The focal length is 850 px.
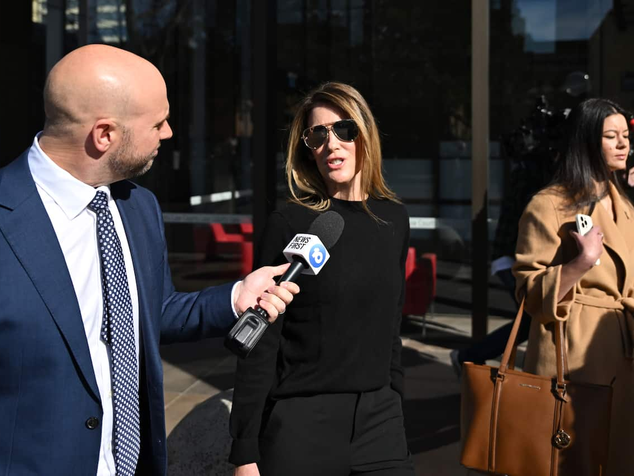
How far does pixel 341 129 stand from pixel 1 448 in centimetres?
156

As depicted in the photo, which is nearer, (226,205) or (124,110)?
(124,110)

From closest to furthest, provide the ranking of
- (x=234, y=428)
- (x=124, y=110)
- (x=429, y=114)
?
(x=124, y=110), (x=234, y=428), (x=429, y=114)

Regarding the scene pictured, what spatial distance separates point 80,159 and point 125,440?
0.72 metres

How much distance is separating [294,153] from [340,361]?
0.81 meters

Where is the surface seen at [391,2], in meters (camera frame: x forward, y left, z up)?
(8.81, -0.77, 2.44)

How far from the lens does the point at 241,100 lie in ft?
30.1

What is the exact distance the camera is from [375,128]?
307cm

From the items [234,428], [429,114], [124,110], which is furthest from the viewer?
[429,114]

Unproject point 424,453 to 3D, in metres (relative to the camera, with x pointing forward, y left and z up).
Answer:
(5.18, -0.65, -1.32)

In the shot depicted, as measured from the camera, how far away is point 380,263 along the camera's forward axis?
2886 millimetres

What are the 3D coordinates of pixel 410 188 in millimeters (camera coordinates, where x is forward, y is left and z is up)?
(8860, -979, 518)

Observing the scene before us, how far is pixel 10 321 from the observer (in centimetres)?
193

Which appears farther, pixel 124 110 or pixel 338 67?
pixel 338 67

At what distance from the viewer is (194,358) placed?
25.8 ft

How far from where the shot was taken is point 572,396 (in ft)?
10.5

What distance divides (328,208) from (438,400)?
3805 millimetres

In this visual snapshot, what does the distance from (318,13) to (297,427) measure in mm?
6857

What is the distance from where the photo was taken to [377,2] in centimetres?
884

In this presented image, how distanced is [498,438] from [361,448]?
857 millimetres

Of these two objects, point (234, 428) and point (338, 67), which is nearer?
point (234, 428)

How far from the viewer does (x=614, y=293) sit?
3.56 meters

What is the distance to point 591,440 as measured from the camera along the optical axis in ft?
10.3
